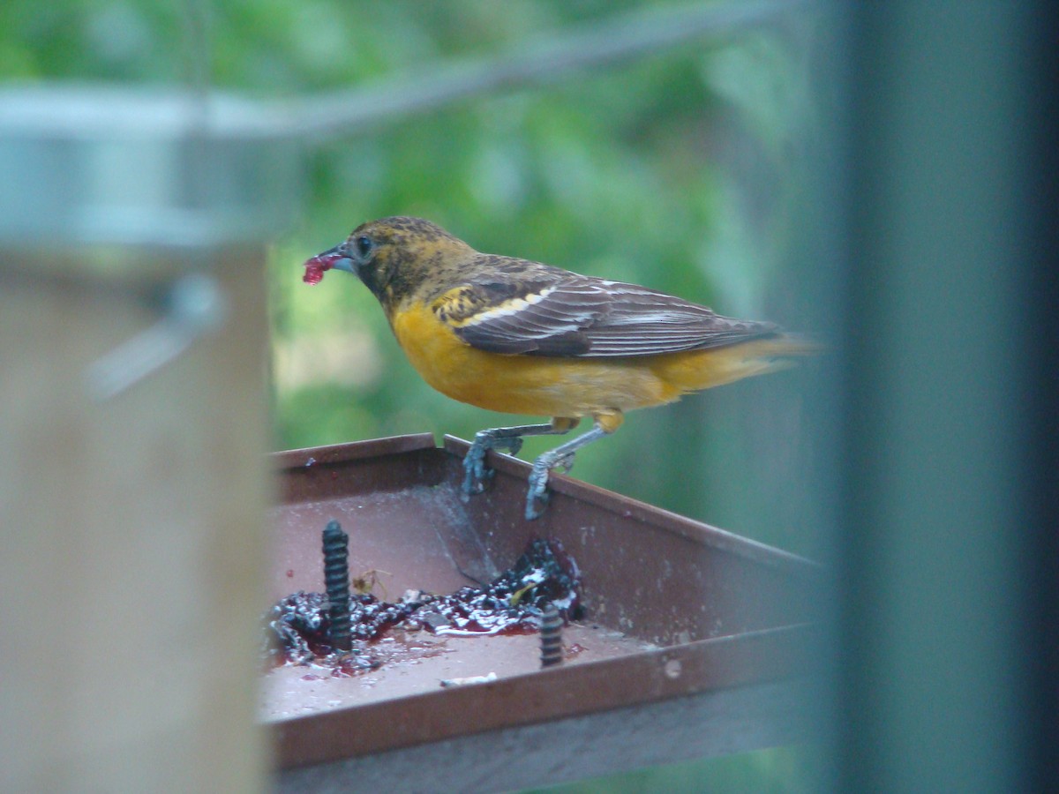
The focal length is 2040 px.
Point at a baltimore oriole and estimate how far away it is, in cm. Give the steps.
Position in the image: (542, 340)
Edges: (305, 276), (805, 353)
Size in pixels = sqrt((805 - 305)^2 + (353 - 276)^2) = 506 px
Physical size: about 18.1 cm
Depth = focal length * physical size / size in pixels = 2040 * 18.1 / 506 = 73.0 cm
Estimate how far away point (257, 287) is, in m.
0.346
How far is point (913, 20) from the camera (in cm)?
33.0
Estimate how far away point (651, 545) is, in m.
0.546
